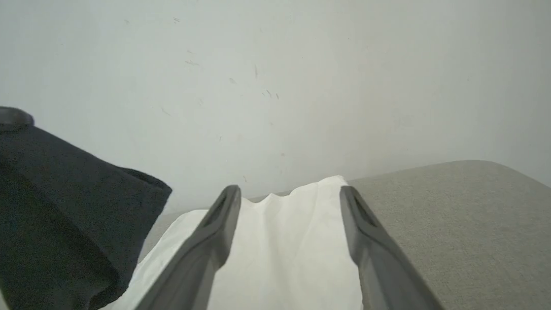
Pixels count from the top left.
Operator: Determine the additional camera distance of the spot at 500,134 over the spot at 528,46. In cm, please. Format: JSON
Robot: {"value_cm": 7.5}
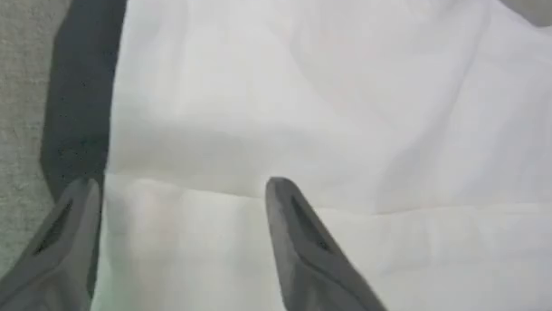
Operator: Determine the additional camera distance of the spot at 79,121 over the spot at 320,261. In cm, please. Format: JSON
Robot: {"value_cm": 2.8}
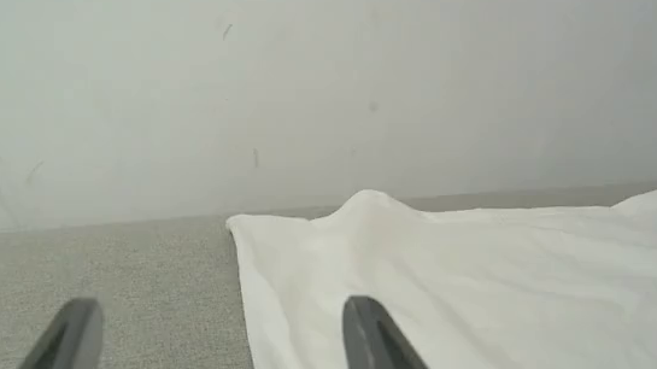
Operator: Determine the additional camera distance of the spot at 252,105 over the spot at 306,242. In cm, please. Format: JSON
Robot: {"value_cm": 21.3}
